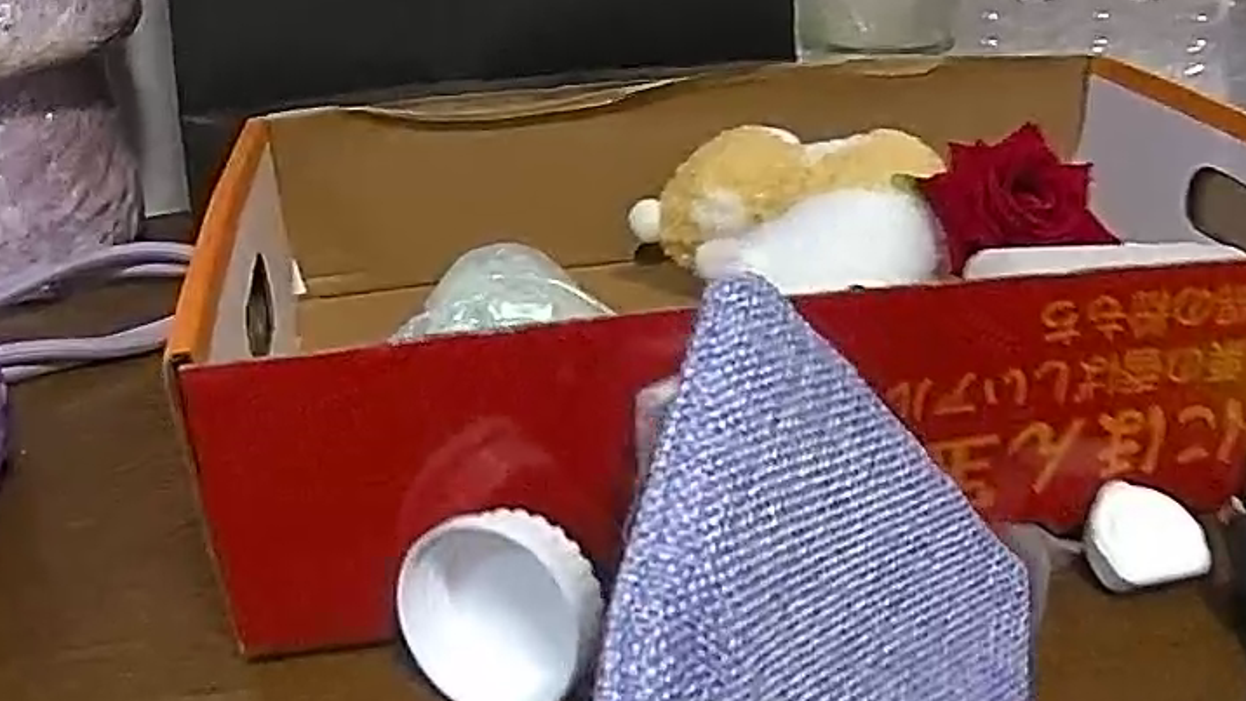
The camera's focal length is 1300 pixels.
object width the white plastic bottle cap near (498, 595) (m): 0.041
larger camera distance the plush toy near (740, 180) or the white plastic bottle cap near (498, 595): plush toy
